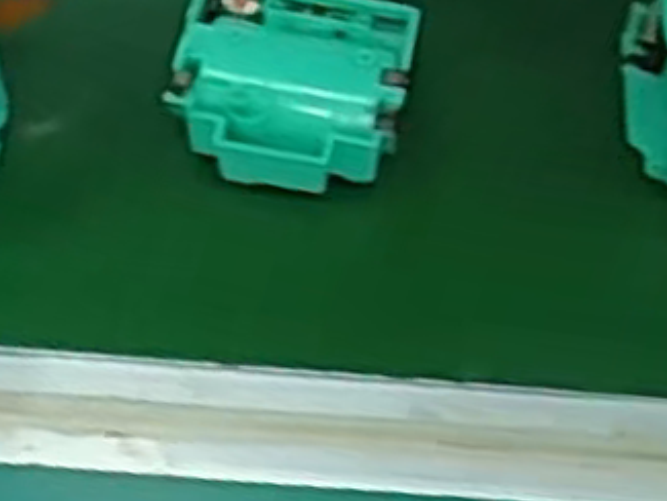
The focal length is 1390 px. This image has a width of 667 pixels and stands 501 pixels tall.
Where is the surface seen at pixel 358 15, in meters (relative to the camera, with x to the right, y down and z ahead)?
(0.008, -0.077, 0.465)

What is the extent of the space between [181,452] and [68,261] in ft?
0.281

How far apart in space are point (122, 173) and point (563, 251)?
0.507 ft

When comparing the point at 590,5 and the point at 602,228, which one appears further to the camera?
the point at 590,5

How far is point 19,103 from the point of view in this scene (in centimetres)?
49.3

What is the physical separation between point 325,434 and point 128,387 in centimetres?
6.3

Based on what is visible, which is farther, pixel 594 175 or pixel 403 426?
pixel 594 175

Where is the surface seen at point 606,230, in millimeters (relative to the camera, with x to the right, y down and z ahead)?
(95, -7, 483)

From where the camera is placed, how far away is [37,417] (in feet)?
1.410

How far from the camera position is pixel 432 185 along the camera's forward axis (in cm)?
49.0

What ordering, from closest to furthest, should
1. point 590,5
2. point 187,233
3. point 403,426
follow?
1. point 403,426
2. point 187,233
3. point 590,5

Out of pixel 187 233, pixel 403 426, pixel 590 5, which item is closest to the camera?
pixel 403 426

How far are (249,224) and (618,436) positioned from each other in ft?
0.474

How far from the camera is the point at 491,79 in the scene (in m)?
0.504

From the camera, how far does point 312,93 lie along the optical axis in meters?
0.450

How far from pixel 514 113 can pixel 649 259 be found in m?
0.072

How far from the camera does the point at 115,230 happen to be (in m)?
0.476

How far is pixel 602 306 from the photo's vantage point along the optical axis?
471 mm

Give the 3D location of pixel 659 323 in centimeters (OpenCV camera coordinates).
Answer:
(11.0, 2.5, 46.6)

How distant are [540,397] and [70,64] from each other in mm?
207

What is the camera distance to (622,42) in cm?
50.3

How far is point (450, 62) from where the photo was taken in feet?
1.656

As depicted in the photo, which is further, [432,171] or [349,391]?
[432,171]
